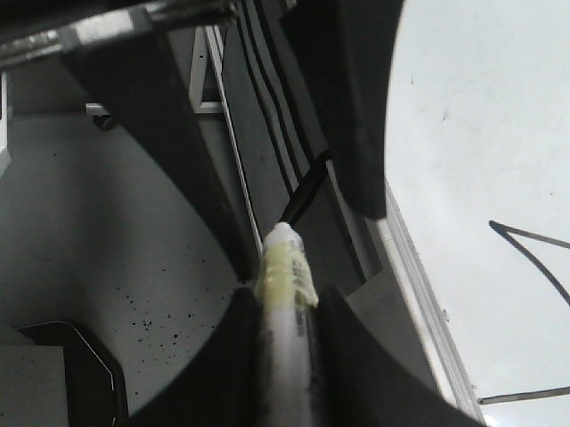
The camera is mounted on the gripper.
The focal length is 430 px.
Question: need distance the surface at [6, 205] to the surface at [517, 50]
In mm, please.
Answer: About 1227 millimeters.

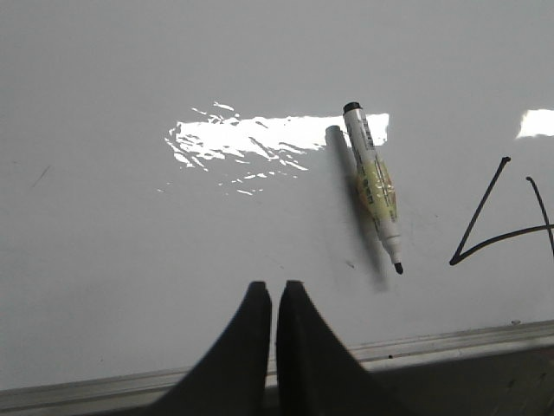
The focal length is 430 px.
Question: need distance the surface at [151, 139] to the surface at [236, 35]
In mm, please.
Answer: About 112 millimeters.

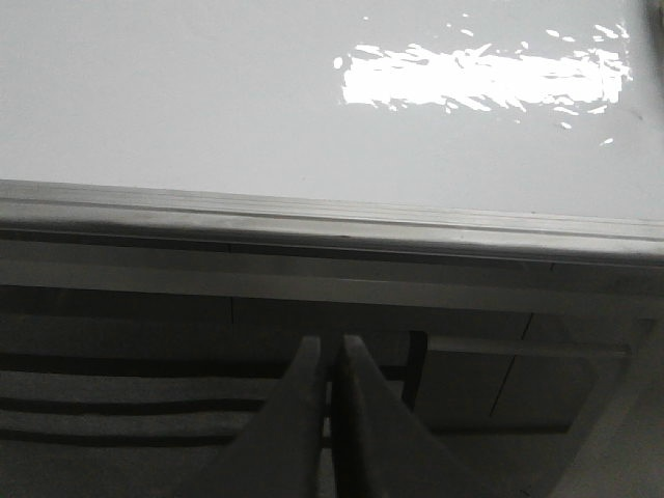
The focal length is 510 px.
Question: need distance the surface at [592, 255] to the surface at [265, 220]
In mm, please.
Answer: About 156 millimeters.

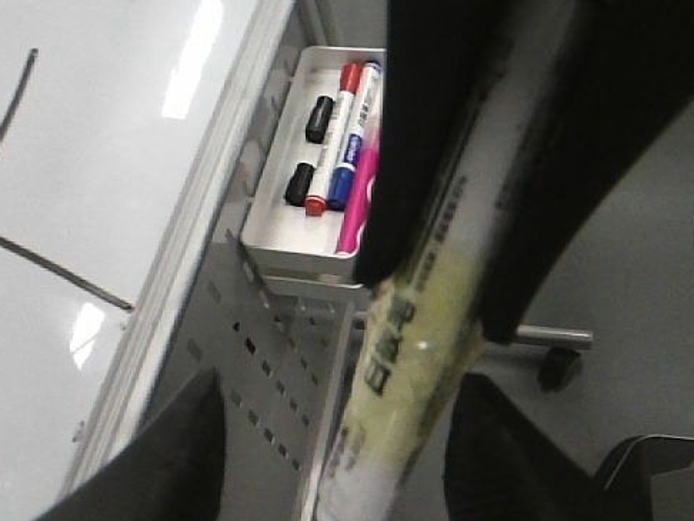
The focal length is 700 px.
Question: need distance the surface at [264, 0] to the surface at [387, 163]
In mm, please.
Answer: About 307 millimeters.

